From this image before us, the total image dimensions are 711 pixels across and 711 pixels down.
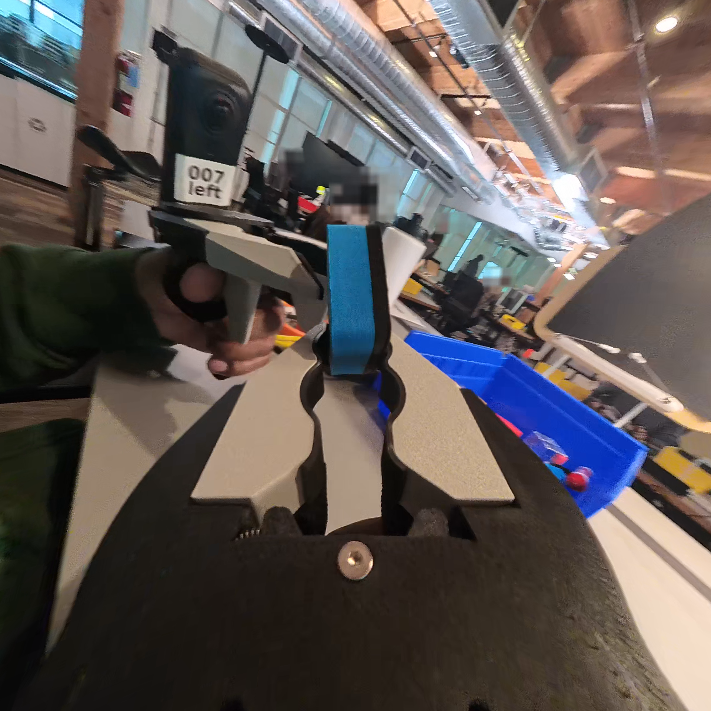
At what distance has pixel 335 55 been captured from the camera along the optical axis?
4201 mm

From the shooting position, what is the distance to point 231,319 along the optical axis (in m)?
0.17

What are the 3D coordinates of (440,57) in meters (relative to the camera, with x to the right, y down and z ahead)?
(1.038, -3.659, 3.659)

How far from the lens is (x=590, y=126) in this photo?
402.7cm

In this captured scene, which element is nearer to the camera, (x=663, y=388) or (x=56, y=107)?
(x=663, y=388)

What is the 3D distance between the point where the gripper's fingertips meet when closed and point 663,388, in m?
0.59

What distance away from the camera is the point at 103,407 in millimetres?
198

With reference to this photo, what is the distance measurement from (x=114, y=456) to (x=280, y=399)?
0.15 meters

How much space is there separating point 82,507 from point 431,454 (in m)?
0.18

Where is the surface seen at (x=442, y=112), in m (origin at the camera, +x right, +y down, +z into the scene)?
(1.350, -3.769, 4.618)

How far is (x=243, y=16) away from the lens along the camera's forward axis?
4.33 m

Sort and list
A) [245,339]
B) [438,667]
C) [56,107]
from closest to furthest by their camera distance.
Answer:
[438,667], [245,339], [56,107]

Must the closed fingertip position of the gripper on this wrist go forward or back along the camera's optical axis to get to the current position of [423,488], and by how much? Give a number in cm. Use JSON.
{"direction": "back", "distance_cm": 8.6}

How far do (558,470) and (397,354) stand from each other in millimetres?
373

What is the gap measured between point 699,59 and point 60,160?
556.4 cm

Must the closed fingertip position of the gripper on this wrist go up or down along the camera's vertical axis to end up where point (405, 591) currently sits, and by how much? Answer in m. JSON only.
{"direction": "down", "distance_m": 0.052}

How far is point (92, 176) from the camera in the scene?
43.7 cm

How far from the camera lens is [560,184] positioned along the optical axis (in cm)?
399.5

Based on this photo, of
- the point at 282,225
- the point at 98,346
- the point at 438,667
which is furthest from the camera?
the point at 282,225

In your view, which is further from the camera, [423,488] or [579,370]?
[579,370]

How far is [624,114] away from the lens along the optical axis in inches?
138.35

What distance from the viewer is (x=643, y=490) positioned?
4.388ft

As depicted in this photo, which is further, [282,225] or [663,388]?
[282,225]

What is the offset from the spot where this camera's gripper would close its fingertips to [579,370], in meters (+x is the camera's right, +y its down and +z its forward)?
(1.901, 0.142, 2.375)

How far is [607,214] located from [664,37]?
256.8cm

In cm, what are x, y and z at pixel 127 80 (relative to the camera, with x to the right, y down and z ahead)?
(-158.7, -191.7, 207.7)

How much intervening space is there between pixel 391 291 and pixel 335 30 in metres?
5.12
